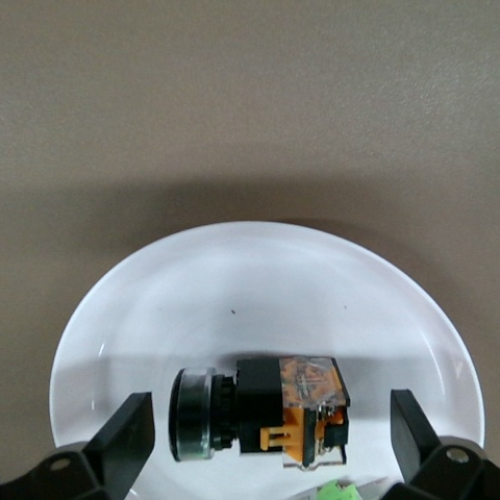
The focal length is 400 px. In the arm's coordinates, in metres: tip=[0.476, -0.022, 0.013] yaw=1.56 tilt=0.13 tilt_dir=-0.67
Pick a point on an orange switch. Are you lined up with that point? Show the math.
Orange switch: pixel (259, 413)
Spot straight below the gripper: (271, 398)
Error right in the picture ≈ -0.002 m
Error up in the picture ≈ 0.003 m
Picture right, in the arm's axes = (cos(yaw), sin(yaw)) = (cos(1.56), sin(1.56)) = (0.011, 1.000)
Picture up, in the arm's axes = (-sin(yaw), cos(yaw)) = (-1.000, 0.011)
Move = error right × picture right + error up × picture up = -0.002 × (0.011, 1.000) + 0.003 × (-1.000, 0.011) = (-0.003, -0.002) m
Goal = tip + move = (0.476, -0.022) + (-0.003, -0.002) = (0.473, -0.024) m
Distance to move = √((-0.003)² + (-0.002)²) = 0.004 m
Lined up (within 0.02 m)? 0.004 < 0.02, so yes
